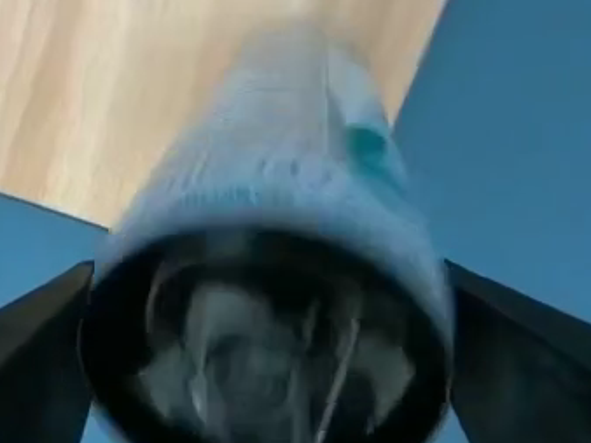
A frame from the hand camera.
- How far is it from the fingertips to the slim white can located at (268, 310)? I need it in cm. Just the number.
= 1
